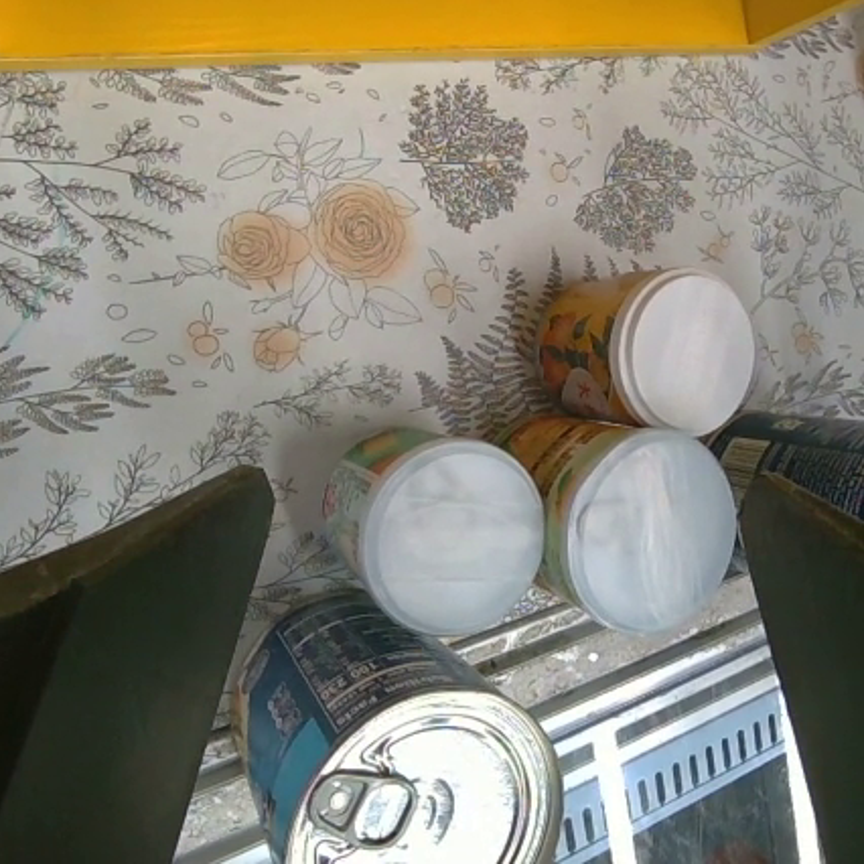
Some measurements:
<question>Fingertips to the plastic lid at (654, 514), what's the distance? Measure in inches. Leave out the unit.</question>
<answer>6</answer>
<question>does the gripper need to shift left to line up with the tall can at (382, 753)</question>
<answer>yes</answer>
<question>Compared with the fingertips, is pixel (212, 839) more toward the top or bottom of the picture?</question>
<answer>bottom</answer>
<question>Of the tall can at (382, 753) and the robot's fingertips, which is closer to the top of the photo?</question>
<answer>the robot's fingertips</answer>
